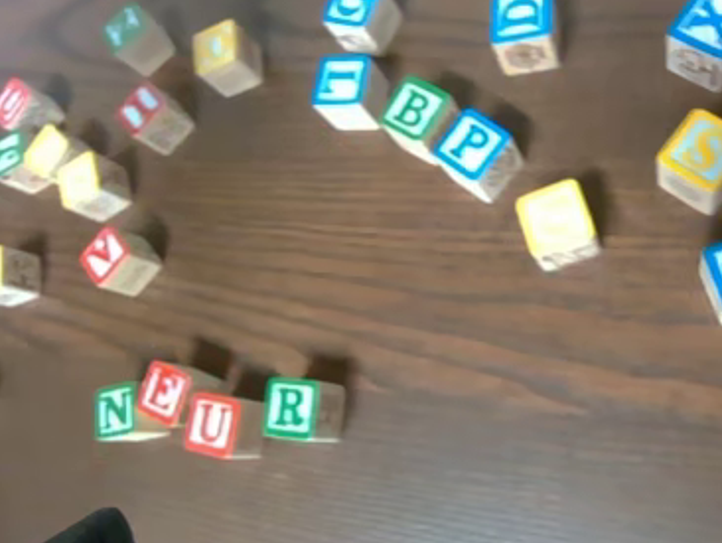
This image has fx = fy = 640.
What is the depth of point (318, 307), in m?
0.36
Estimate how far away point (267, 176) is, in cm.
39.5
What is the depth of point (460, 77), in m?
0.36
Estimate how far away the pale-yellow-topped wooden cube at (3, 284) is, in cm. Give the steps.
Physical size: about 4.0 cm
Edge pixels: (3, 247), (3, 305)
Size in the image = 305 - 247 = 58 px
Depth = focal length * physical size / size in the image = 640 * 4.0 / 58 = 44.1 cm
